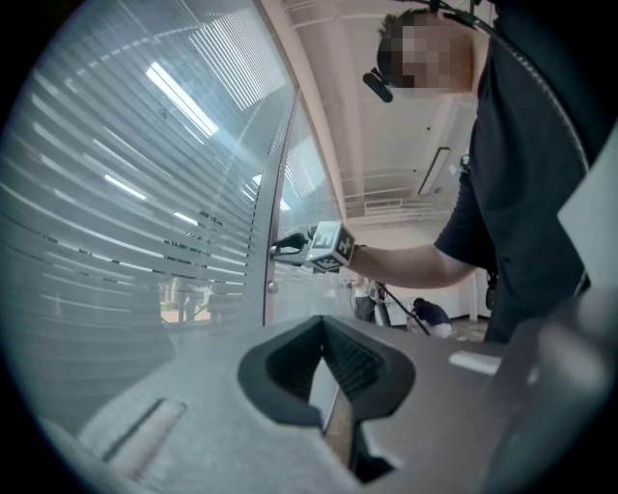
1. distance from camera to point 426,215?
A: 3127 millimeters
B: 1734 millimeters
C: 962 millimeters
A: 3127 millimeters
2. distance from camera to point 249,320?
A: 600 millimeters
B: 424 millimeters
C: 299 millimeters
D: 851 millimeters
C: 299 millimeters
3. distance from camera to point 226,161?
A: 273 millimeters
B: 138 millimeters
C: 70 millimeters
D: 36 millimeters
A: 273 millimeters
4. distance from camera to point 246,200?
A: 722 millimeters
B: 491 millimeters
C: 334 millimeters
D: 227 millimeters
C: 334 millimeters
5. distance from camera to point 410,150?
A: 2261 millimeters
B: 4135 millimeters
A: 2261 millimeters
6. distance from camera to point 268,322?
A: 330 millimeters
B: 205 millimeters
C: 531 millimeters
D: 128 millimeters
A: 330 millimeters
